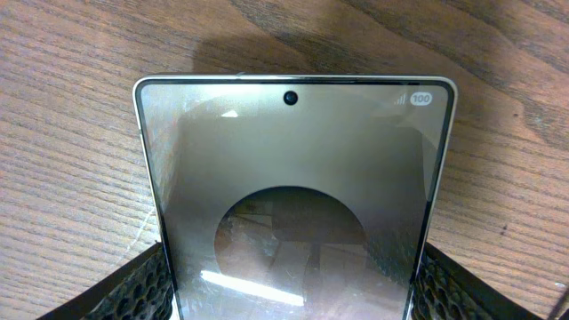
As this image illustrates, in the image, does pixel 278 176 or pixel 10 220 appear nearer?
pixel 278 176

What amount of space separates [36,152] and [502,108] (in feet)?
0.550

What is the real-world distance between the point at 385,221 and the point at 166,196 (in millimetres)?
65

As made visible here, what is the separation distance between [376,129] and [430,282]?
5.0 centimetres

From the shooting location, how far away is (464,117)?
0.338 ft

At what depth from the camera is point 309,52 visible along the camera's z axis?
0.316ft

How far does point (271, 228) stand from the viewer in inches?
3.43

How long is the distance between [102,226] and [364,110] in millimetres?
105

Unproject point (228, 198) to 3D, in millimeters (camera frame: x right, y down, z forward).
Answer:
(-17, 11, 84)

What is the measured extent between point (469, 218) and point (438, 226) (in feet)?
0.041

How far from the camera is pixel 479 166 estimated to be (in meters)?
0.108

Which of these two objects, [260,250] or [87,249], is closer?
[260,250]

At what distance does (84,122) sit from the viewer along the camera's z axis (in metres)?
0.100

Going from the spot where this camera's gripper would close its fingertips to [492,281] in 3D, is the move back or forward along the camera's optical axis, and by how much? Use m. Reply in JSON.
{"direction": "forward", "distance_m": 0.026}

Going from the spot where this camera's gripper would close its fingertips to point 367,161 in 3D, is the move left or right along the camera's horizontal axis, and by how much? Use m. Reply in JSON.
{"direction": "right", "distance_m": 0.023}

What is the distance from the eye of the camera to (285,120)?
75 millimetres

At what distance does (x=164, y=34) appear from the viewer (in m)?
0.094

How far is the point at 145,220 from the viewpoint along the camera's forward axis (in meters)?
0.110

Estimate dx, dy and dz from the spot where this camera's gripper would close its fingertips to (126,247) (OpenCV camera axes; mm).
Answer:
(-62, 1, 17)

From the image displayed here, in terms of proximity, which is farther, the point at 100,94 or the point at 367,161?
the point at 100,94

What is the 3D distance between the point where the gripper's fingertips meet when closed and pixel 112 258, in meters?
0.071

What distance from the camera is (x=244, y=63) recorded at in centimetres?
9.7

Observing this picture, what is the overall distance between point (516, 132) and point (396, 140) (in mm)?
63

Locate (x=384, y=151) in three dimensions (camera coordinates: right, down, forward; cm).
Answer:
(2.6, -0.2, 7.7)

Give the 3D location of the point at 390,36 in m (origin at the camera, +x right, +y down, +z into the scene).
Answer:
(0.034, -0.041, 0.095)
